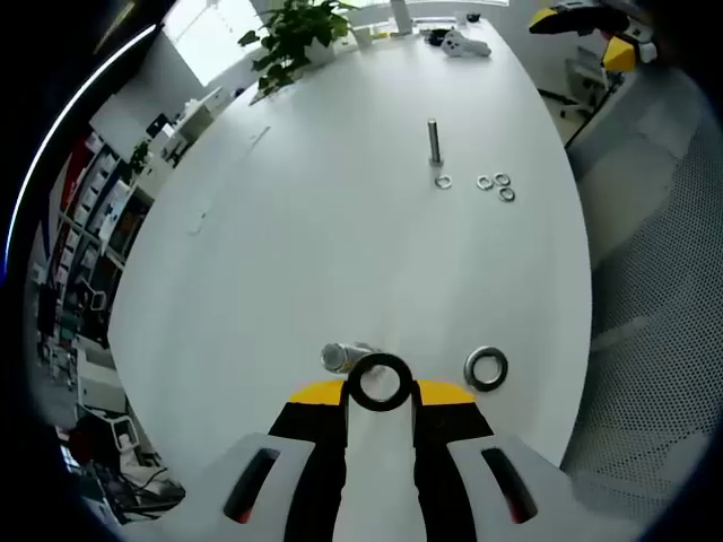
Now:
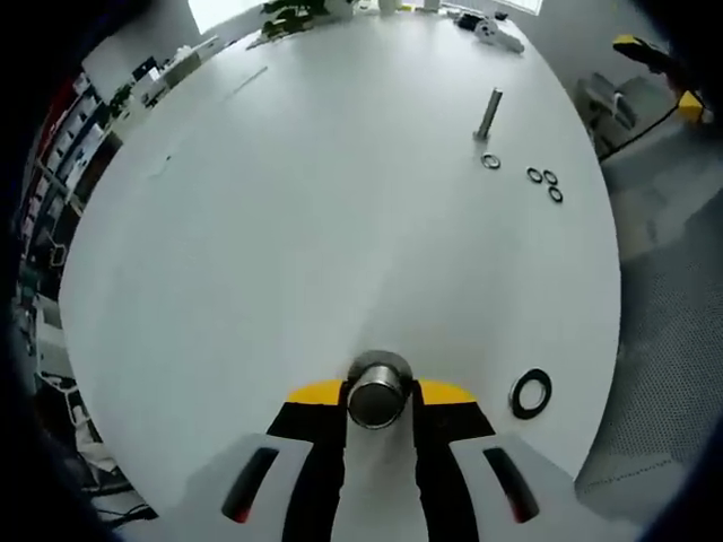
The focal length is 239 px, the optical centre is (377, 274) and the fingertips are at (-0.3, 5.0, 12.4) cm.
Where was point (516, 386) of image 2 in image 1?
[470, 361]
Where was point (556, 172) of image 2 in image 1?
[508, 173]
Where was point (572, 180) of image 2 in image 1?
[527, 174]
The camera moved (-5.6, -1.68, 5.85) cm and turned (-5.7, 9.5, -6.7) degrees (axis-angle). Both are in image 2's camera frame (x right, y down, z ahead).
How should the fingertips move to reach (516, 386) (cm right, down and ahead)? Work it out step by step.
Match in image 1: (470, 361)
Lens distortion: too large to triangulate
Depth ≈ 12.6 cm
Right of the camera ≈ 9.2 cm
Down from the camera ≈ 7.4 cm
From the fingertips = (right, down, depth) - fingertips = (9.2, 7.4, 12.6) - (-0.3, 5.0, 12.4) = (9.5, 2.4, 0.2) cm
Is that point where the fingertips would close? no
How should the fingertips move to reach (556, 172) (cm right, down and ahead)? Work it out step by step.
Match in image 1: (508, 173)
Lens distortion: too large to triangulate
Depth ≈ 18.0 cm
Right of the camera ≈ 18.6 cm
Down from the camera ≈ -10.7 cm
From the fingertips = (right, down, depth) - fingertips = (18.6, -10.7, 18.0) - (-0.3, 5.0, 12.4) = (18.9, -15.7, 5.6) cm
Is that point where the fingertips would close? no
